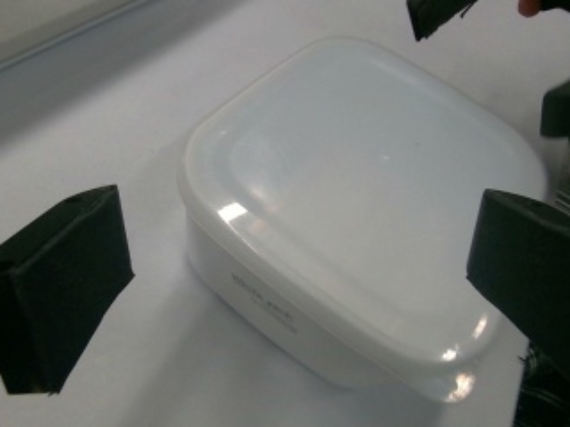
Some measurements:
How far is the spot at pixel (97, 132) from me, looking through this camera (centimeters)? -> approx. 19.9 centimeters
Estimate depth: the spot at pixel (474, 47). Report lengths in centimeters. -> approx. 34.2 centimeters
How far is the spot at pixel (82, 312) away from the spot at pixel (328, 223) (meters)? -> approx. 0.073 meters
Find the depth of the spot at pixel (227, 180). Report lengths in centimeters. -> approx. 12.1 centimeters
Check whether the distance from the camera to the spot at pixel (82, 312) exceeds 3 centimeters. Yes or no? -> yes
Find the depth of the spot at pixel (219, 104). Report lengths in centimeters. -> approx. 23.1 centimeters
